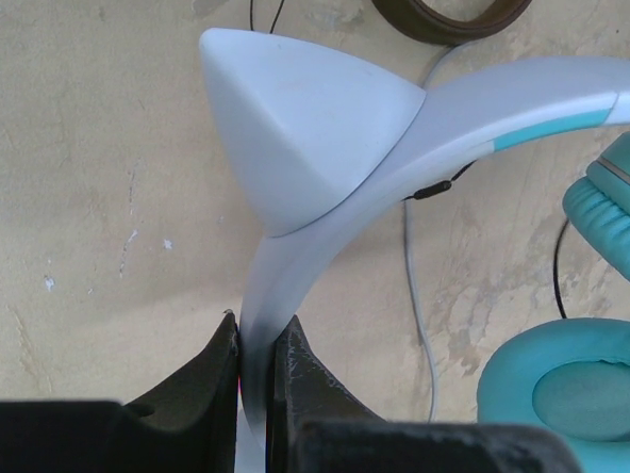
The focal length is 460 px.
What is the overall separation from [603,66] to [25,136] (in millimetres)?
265

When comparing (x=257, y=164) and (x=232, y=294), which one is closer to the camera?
(x=257, y=164)

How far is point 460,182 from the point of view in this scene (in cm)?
38.0

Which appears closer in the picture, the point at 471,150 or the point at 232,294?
the point at 471,150

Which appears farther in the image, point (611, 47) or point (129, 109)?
point (611, 47)

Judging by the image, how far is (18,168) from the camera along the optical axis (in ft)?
0.802

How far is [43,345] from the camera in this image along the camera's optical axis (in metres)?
0.260

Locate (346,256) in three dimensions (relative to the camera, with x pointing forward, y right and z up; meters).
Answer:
(0.342, 0.023, -0.015)

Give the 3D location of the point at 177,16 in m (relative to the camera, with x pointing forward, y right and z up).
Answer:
(0.271, -0.083, 0.131)

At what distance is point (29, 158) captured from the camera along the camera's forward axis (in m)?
0.246

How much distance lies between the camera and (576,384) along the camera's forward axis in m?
0.179

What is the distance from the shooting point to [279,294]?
0.356 feet

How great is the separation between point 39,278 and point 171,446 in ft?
0.850

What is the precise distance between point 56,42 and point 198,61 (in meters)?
0.078

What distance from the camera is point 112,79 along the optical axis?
26.0cm

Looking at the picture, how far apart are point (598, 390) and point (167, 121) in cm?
25.6

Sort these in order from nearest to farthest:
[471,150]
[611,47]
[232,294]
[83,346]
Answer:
[471,150] → [83,346] → [232,294] → [611,47]

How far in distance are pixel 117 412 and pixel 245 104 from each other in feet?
0.246

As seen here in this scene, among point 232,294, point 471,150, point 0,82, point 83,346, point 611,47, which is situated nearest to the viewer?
point 471,150

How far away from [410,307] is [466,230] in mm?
81

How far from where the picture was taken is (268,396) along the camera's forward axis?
0.263 ft

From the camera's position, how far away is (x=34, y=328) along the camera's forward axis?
25.7cm

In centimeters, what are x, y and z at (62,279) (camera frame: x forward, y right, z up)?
(26.1, -14.9, -2.5)
